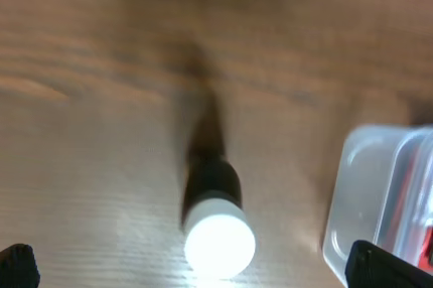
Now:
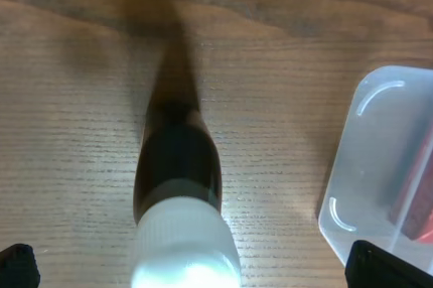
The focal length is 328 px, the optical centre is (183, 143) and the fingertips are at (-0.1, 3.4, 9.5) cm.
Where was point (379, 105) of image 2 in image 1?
[364, 156]
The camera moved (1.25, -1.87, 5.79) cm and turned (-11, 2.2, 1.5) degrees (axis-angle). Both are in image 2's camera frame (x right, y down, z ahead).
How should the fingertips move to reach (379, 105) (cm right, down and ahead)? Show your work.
In image 1: (364, 156)
Lens distortion: small
With the camera's turn undone = (364, 156) rotated by (11, -2.2, -1.5) degrees = (349, 88)
Disparity in x = 349 - 379 = -30 px
Pixels from centre = 349 - 183 = 166 px
Depth = (focal length * move right - pixels from centre * move ahead) / disparity = (328 * 1.25 - 166 * 5.79) / (-30) = (410 - 961.14) / (-30) = -551.14 / (-30) = 18.4 cm
Right of the camera = (x - centre x) * depth / focal length = (379 - 183) * 18.4 / 328 = 11.0 cm
Down from the camera = (y - centre y) * depth / focal length = (105 - 143) * 18.4 / 328 = -2.1 cm
From the fingertips = (right, down, depth) - fingertips = (11.0, -2.1, 18.4) - (-0.1, 3.4, 9.5) = (11.1, -5.5, 8.9) cm
Between the fingers? no
